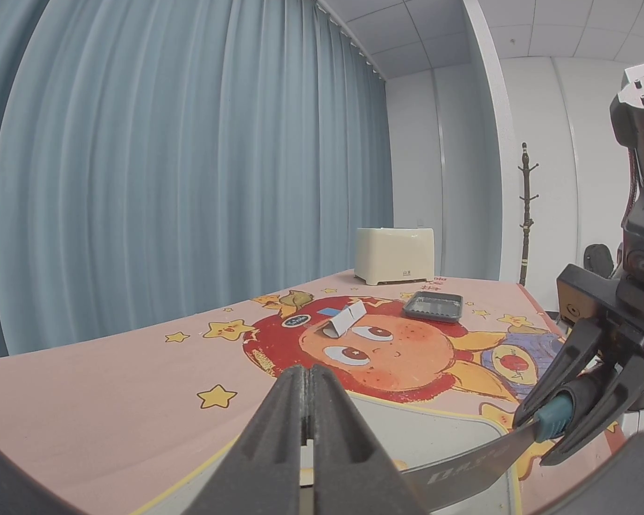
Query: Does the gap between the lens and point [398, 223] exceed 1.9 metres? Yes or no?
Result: yes
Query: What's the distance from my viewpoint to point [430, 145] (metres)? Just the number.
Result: 2.49
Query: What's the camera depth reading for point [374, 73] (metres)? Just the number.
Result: 2.37
